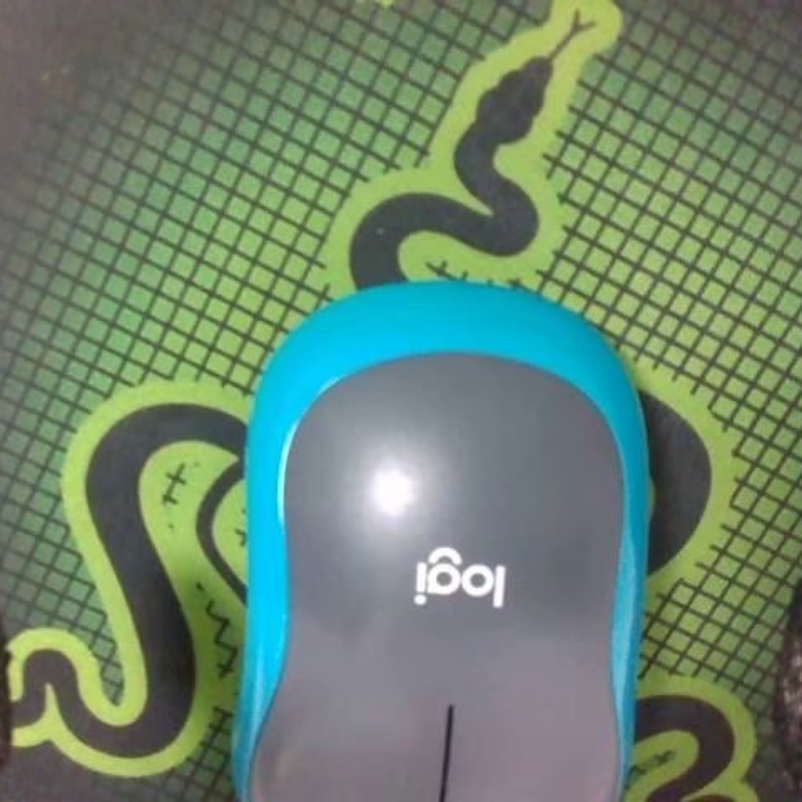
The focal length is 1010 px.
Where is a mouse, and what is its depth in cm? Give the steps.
Pixel: (446, 451)
Edge pixels: (247, 536), (646, 554)
Span in pixels = √((646 - 247)² + (554 - 536)²) = 399 px
Real span ≈ 5.3 cm
Depth = focal length × real span / span in pixels = 1010 × 5.3 / 399 = 13.4 cm
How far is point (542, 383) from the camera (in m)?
0.131
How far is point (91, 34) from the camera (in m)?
0.145
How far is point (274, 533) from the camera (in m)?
0.134
